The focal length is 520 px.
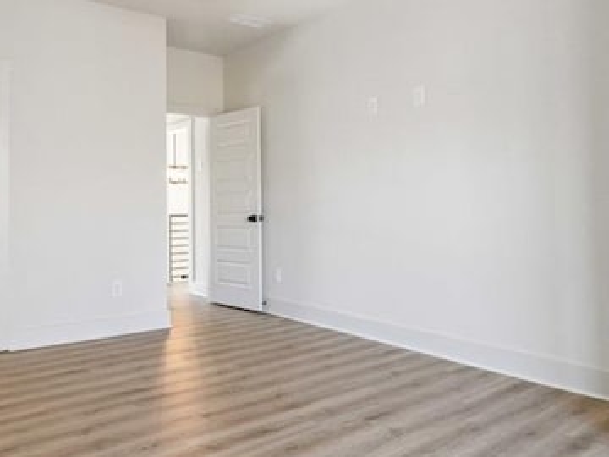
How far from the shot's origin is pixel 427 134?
3.87 metres

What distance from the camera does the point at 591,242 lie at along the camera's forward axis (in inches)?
122

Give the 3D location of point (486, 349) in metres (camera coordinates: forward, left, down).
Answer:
(3.54, -1.14, 0.78)

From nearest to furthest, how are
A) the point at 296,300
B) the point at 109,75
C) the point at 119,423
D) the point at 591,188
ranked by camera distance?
1. the point at 119,423
2. the point at 591,188
3. the point at 109,75
4. the point at 296,300

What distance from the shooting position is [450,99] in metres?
3.73

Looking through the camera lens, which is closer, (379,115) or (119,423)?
(119,423)

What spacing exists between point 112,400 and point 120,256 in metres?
1.72

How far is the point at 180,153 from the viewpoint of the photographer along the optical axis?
8.05 metres

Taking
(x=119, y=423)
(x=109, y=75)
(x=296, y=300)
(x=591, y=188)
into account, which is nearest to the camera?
(x=119, y=423)

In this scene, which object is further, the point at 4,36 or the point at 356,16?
the point at 356,16

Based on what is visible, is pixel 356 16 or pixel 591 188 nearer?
pixel 591 188

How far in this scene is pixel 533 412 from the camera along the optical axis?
2.78 metres

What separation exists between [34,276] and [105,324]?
0.69 meters

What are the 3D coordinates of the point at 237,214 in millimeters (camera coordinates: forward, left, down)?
(5398, 720, -149)

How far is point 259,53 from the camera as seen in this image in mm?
5230

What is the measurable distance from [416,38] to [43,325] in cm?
348

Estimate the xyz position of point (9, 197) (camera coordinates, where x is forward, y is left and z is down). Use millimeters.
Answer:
(3510, 2143, -229)

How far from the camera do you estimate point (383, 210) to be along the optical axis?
4.17 meters

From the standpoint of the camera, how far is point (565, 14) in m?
3.19

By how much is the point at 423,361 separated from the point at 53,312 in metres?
2.72

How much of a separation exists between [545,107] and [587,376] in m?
1.53

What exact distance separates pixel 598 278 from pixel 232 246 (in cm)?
336

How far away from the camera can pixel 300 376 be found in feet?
10.5
